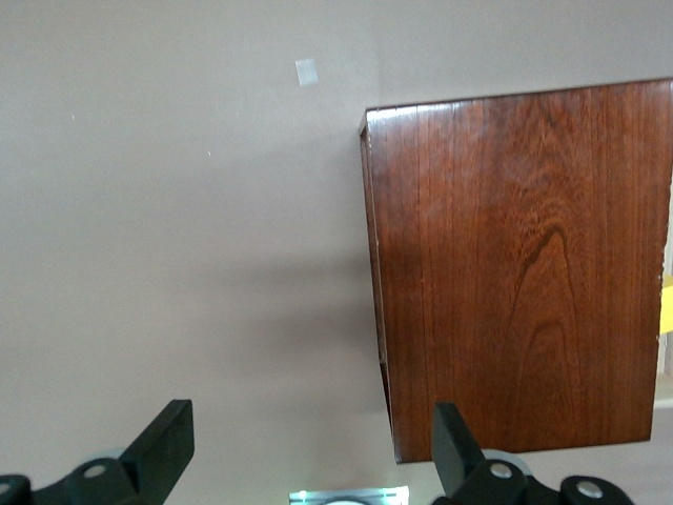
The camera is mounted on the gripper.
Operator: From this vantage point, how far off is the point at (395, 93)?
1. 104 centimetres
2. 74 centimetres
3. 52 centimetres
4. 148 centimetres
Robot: 3.
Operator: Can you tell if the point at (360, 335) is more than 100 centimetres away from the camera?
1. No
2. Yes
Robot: 1.
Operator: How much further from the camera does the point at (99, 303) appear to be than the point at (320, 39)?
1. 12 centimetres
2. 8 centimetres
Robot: 2.
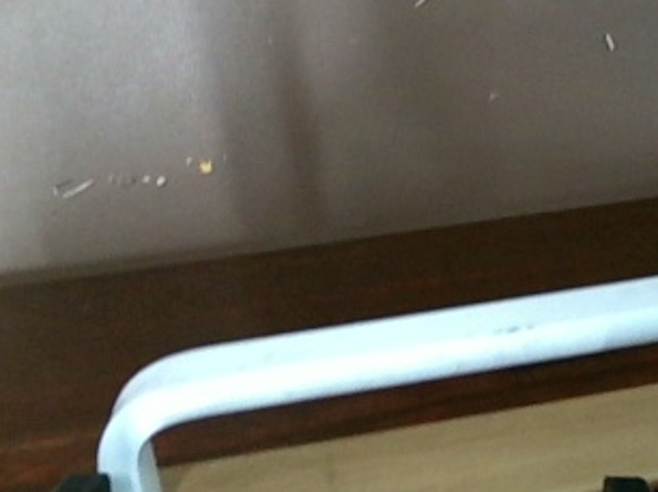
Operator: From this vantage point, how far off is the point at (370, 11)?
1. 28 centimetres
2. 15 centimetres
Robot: 1.
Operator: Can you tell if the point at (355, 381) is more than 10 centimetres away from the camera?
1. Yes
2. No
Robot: 1.
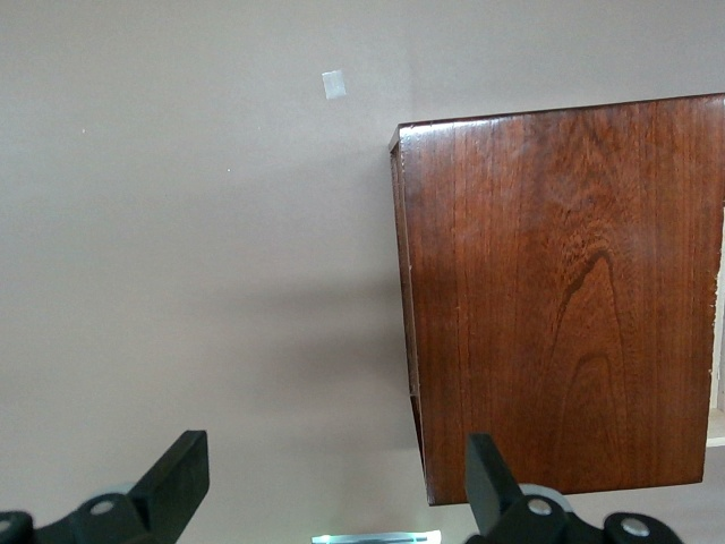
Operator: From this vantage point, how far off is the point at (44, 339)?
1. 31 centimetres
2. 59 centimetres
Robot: 2.
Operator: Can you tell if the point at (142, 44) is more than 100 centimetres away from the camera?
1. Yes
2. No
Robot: 2.
